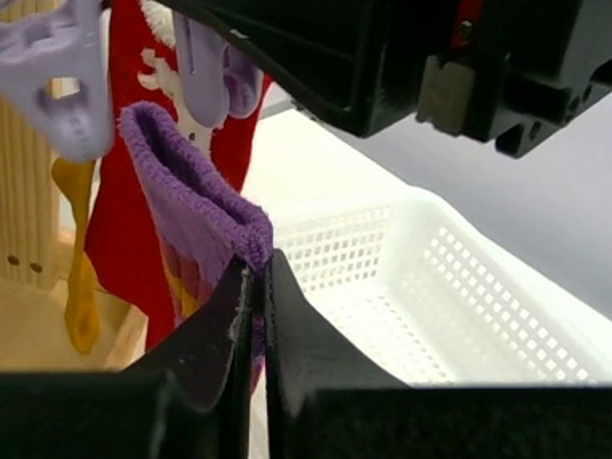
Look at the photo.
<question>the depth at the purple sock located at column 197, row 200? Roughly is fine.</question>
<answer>roughly 0.15 meters</answer>
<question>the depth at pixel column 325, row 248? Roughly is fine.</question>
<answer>roughly 0.58 meters</answer>
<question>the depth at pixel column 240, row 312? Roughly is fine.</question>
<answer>roughly 0.11 meters</answer>
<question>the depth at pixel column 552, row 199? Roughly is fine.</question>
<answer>roughly 0.77 meters</answer>
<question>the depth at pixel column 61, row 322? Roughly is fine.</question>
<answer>roughly 0.51 meters</answer>
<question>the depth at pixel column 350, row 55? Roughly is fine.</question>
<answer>roughly 0.09 meters</answer>
